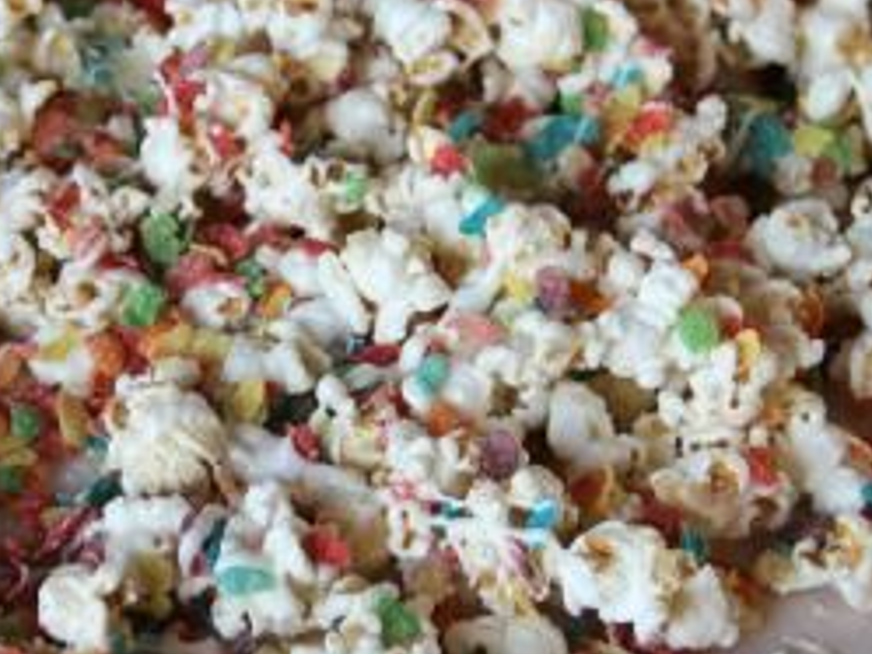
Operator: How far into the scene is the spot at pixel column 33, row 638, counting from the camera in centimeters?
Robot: Estimated at 61.1 centimeters.
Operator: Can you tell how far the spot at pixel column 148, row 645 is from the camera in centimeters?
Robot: Around 61.4 centimeters.
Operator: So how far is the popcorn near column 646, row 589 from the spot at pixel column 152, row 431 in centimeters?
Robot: Roughly 7.7 centimeters in a straight line.
